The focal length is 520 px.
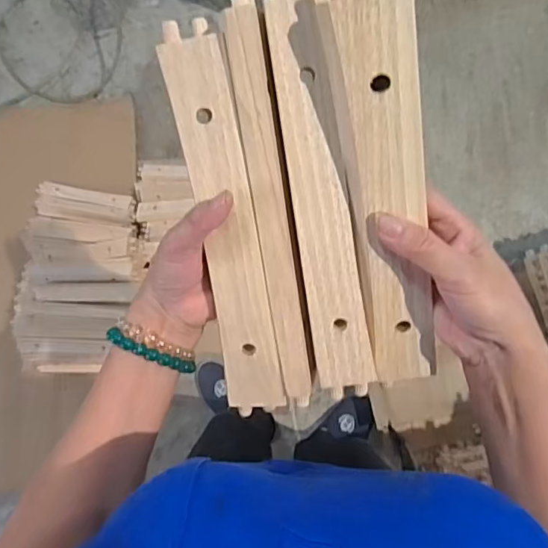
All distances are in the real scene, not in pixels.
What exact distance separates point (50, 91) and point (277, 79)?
1.31 meters

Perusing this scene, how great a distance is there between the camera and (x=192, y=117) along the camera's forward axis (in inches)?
12.72

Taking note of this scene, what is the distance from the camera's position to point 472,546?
8.98 inches

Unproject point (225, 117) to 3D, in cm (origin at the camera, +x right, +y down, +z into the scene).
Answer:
(-3.0, -9.7, 31.7)

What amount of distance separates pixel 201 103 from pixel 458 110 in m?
1.10

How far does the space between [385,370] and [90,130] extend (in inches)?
50.07

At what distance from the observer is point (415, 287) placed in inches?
13.26

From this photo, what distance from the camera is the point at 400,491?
0.838 feet

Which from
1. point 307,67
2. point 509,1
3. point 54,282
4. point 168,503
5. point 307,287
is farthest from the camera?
point 509,1

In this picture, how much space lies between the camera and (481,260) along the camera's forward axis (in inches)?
12.37

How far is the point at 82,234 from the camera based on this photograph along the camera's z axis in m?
1.24

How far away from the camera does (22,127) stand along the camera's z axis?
1385 millimetres

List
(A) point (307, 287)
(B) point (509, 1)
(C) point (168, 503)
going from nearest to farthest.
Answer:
(C) point (168, 503) < (A) point (307, 287) < (B) point (509, 1)

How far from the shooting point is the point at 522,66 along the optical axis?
126.1 centimetres

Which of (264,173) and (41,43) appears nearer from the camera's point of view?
(264,173)

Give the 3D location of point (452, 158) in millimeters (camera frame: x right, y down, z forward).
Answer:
(444, -289, 1271)

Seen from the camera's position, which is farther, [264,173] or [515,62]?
[515,62]

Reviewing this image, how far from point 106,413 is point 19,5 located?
1.46 metres

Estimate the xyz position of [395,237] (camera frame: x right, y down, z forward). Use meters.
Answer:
(0.074, -0.022, 0.310)

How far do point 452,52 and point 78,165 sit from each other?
3.361ft

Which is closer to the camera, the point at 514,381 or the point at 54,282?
the point at 514,381

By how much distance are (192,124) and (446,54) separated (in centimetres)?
117.1

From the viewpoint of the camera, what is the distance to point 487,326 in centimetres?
30.7
